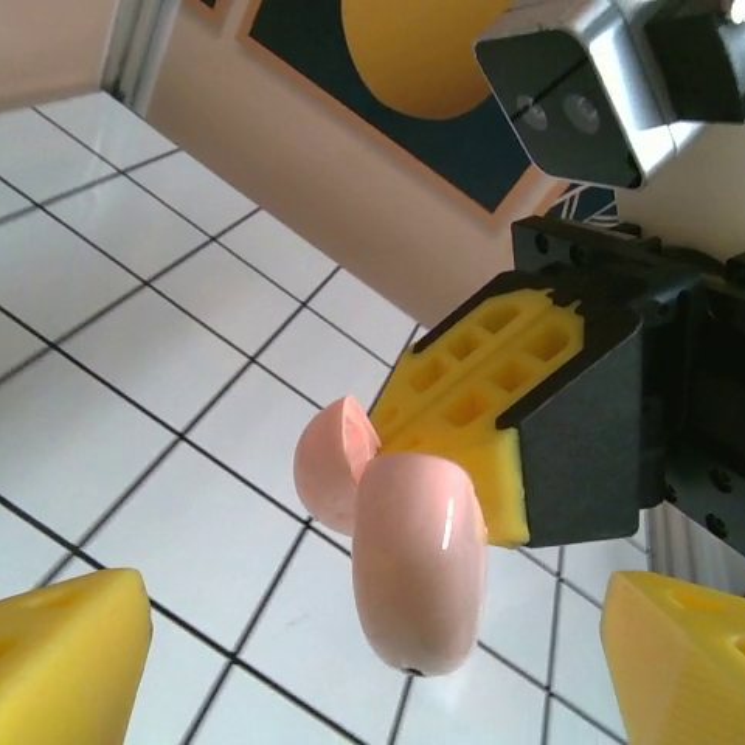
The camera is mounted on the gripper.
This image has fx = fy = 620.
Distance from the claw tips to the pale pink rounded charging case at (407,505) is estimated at 0.017 m.
